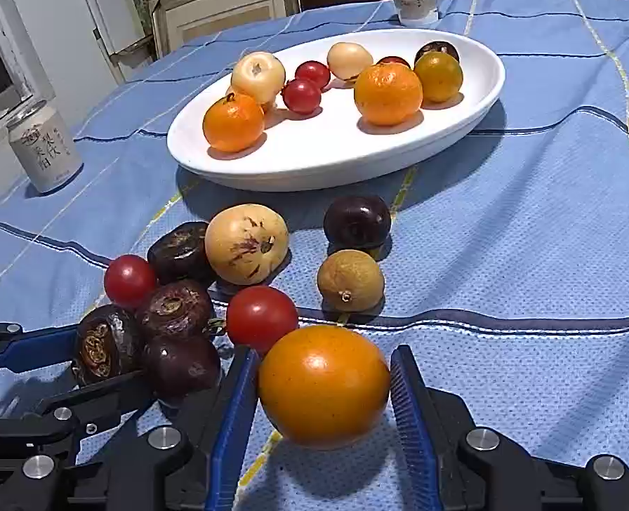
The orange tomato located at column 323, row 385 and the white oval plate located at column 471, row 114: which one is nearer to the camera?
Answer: the orange tomato
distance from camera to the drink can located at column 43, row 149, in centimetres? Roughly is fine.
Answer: 38 centimetres
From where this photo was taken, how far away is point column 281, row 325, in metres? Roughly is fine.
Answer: 0.17 metres
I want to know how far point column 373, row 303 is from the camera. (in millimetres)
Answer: 182 millimetres
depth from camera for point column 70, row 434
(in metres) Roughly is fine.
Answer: 0.13 metres
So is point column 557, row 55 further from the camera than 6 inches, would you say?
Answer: yes
